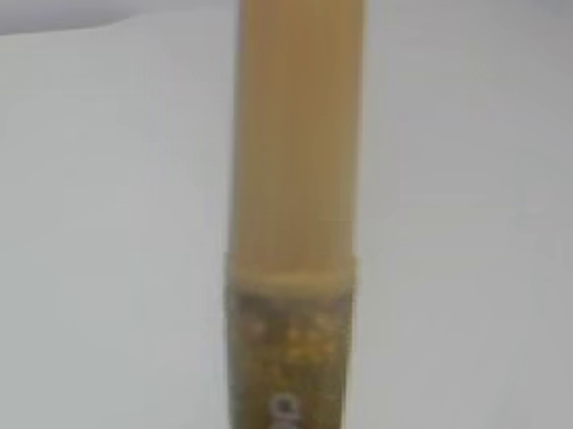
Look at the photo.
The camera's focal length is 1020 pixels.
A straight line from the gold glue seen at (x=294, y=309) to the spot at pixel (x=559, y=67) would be 70.6 centimeters long.
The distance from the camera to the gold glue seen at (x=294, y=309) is 10.2 centimeters.
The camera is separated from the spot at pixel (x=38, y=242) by 50.0 centimeters.
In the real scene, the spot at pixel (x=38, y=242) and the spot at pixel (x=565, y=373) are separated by 25.4 centimeters, point to point.
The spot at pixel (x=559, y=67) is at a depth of 76.8 centimeters.
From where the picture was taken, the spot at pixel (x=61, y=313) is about 44.7 centimeters away.
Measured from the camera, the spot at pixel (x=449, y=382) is 42.1 centimeters away.
